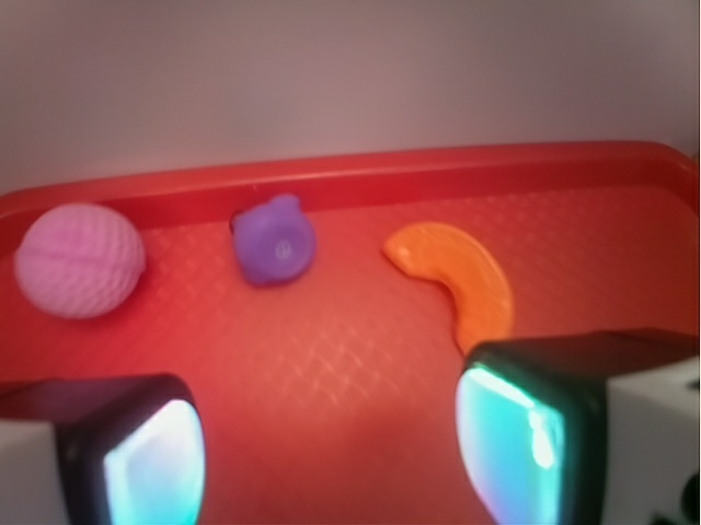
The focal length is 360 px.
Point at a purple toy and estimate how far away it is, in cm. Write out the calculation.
Position in the image: (274, 242)
Edge pixels: (236, 259), (311, 226)
Span in the image = √((311 − 236)² + (259 − 226)²) = 82 px
Actual span ≈ 3.1 cm
Distance = focal length × actual span / span in the image = 360 × 3.1 / 82 = 13.6 cm
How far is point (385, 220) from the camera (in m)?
0.161
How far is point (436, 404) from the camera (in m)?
0.135
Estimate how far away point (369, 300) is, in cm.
14.7
